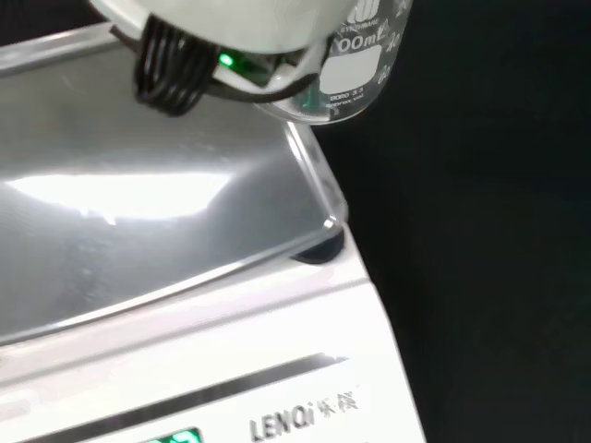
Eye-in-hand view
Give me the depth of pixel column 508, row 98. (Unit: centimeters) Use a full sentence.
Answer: The distance from the camera to pixel column 508, row 98 is 35.1 centimetres.
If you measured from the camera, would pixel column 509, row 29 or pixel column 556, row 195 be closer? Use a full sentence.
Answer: Of pixel column 509, row 29 and pixel column 556, row 195, the one in front from the camera's view is pixel column 556, row 195.
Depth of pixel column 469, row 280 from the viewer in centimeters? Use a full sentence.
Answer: The distance from the camera to pixel column 469, row 280 is 29.1 centimetres.
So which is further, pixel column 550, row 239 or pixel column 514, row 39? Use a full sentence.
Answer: Between pixel column 550, row 239 and pixel column 514, row 39, the one lying at greater depth is pixel column 514, row 39.
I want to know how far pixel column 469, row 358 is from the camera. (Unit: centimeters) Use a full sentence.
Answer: The z-distance from the camera to pixel column 469, row 358 is 27.0 centimetres.
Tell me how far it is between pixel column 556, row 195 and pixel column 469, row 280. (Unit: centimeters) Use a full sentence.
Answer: The segment joining pixel column 556, row 195 and pixel column 469, row 280 has a length of 7.5 centimetres.
